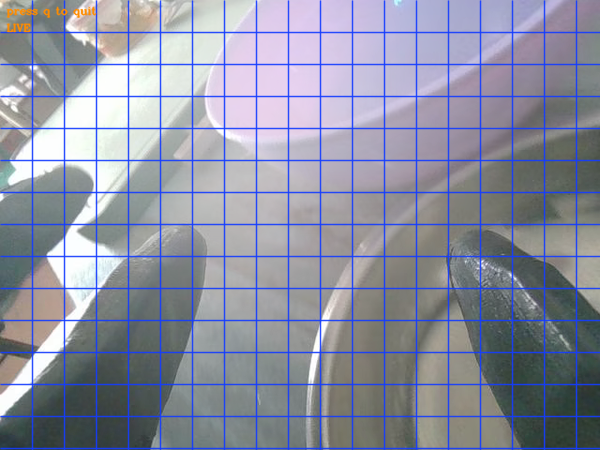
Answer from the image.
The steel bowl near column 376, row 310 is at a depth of 117 mm.
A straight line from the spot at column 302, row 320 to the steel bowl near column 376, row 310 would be 37 mm long.
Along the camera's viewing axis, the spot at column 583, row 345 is 57 mm out.
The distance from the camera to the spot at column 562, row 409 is 60 mm.
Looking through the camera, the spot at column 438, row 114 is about 91 mm away.
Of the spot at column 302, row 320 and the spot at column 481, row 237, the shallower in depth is the spot at column 481, row 237.
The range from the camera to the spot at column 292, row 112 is 184 mm.
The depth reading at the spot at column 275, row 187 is 201 mm.
